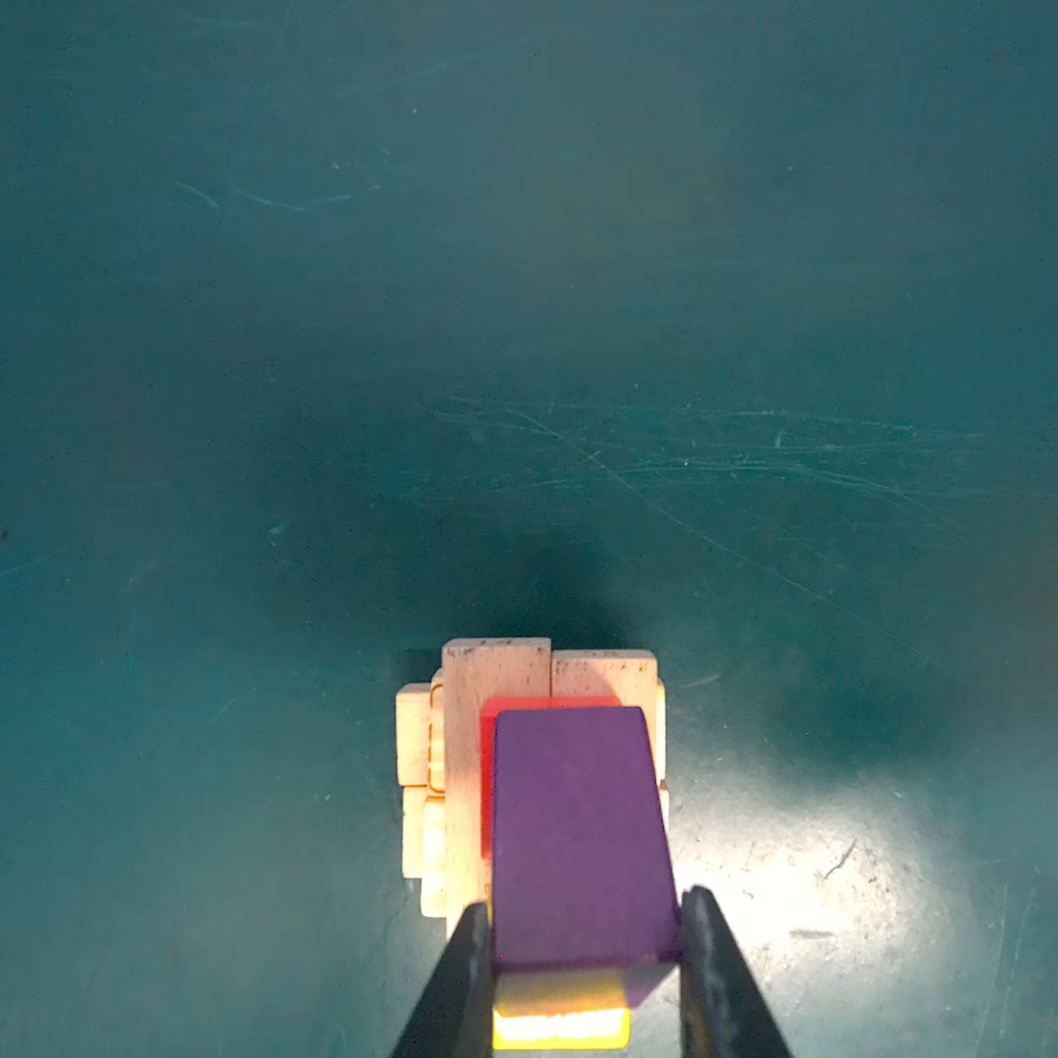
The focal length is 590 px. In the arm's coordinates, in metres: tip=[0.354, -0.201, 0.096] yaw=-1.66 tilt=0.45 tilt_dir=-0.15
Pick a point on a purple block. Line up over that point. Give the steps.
Purple block: at (581, 834)
Going straight down, the gripper lands at: (572, 921)
Gap right in the image ~ 0.002 m
Gap up in the image ~ 0.008 m
Image right, in the arm's axes = (cos(yaw), sin(yaw)) = (cos(-1.66), sin(-1.66)) = (-0.089, -0.996)
Image up, in the arm's axes = (-sin(yaw), cos(yaw)) = (0.996, -0.089)
Move = gap right * image right + gap up * image up = 0.002 * (-0.089, -0.996) + 0.008 * (0.996, -0.089) = (0.008, -0.003) m
New position = tip + move = (0.354, -0.201) + (0.008, -0.003) = (0.362, -0.204) m
Length of the move = sqrt(0.008**2 + (-0.003)**2) = 0.009 m
Already lined up (within 0.02 m)? 0.009 < 0.02, so yes
